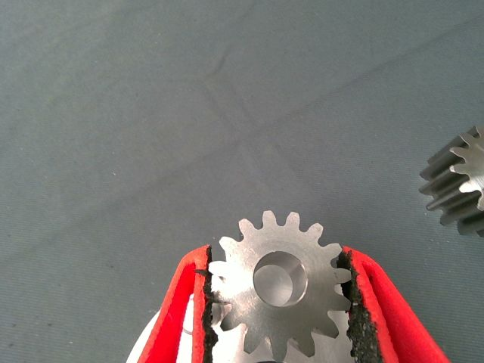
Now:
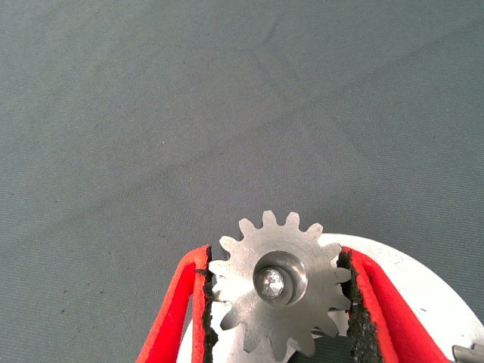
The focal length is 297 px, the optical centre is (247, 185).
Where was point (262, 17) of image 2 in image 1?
[212, 48]
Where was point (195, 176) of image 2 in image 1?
[143, 207]
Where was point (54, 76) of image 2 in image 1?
[12, 110]
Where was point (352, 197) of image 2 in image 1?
hidden
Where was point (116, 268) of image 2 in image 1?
[65, 299]
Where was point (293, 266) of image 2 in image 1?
moved
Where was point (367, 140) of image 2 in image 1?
[308, 166]
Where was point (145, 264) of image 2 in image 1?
[93, 295]
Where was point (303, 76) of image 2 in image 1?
[250, 105]
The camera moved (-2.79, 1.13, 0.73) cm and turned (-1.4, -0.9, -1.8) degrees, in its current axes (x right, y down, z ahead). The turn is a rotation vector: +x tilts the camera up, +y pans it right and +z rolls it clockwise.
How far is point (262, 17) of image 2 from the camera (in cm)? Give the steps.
In image 1: (212, 48)
Lens distortion: small
With the camera's turn undone = (212, 48) rotated by (1.4, 0.9, 1.8) degrees = (221, 38)
Parallax in x = 221 - 262 = -41 px
Pixels from centre = 221 - 247 = -26 px
Depth = (focal length × move right - pixels from centre × move ahead) / parallax = (297 × (-2.79) - (-26) × 0.73) / (-41) = (-828.63 - (-18.98)) / (-41) = -809.65 / (-41) = 19.7 cm
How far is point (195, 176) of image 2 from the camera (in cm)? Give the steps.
In image 1: (143, 207)
Lens distortion: small
With the camera's turn undone = (143, 207) rotated by (1.4, 0.9, 1.8) degrees = (148, 196)
Parallax in x = 148 - 195 = -47 px
Pixels from centre = 148 - 247 = -99 px
Depth = (focal length × move right - pixels from centre × move ahead) / parallax = (297 × (-2.79) - (-99) × 0.73) / (-47) = (-828.63 - (-72.27)) / (-47) = -756.36 / (-47) = 16.1 cm
